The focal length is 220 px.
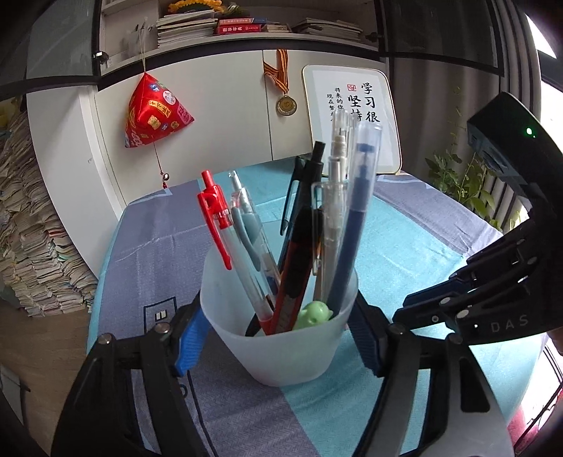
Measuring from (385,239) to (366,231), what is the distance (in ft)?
0.089

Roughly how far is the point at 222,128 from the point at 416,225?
0.564 meters

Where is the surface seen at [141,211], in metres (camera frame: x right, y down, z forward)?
(-0.262, -0.033, 0.339)

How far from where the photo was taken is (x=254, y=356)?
0.086 m

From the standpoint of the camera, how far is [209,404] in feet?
0.358

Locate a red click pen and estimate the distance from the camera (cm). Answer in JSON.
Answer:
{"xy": [214, 218], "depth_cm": 9.0}

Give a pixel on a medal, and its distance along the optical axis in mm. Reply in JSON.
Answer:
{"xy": [285, 105], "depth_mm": 597}

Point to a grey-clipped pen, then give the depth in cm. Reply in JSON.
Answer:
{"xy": [246, 225], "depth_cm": 9.2}

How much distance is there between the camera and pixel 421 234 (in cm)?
24.4

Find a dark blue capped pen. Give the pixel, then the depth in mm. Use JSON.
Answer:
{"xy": [355, 225], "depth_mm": 76}

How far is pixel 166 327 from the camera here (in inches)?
2.85

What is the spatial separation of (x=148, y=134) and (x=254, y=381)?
53.2cm

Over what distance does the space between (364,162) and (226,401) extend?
6.50 inches

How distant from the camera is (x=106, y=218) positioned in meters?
0.501

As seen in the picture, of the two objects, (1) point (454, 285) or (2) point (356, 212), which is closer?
(2) point (356, 212)

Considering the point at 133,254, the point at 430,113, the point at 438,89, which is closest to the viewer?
the point at 133,254

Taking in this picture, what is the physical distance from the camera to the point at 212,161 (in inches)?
24.20

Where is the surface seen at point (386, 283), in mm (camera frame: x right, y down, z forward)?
(103, 53, 192)

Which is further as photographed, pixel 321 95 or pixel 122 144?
pixel 122 144

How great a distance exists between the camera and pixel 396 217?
0.278 metres

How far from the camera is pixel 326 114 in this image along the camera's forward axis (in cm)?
36.5

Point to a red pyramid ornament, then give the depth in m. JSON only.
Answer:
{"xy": [155, 112], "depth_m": 0.366}
